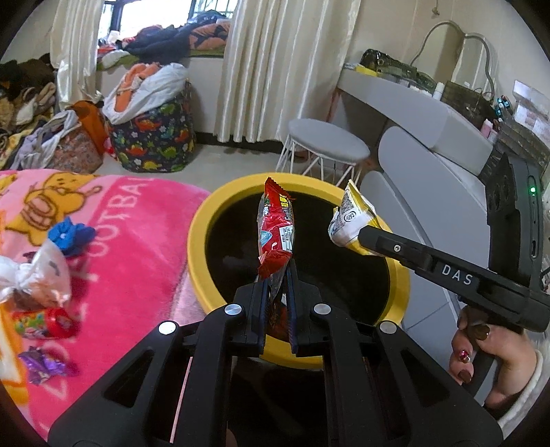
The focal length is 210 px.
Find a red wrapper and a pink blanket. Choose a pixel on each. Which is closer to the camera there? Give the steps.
Red wrapper: at (277, 237), depth ≈ 12.9 cm
Pink blanket: at (131, 241), depth ≈ 21.2 cm
Comparison: 12.9 < 21.2
Closer: red wrapper
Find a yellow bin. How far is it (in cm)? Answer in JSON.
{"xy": [198, 237], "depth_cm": 20.6}
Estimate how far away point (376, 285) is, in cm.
25.9
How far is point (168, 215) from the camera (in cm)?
25.5
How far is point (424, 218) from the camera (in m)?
0.475
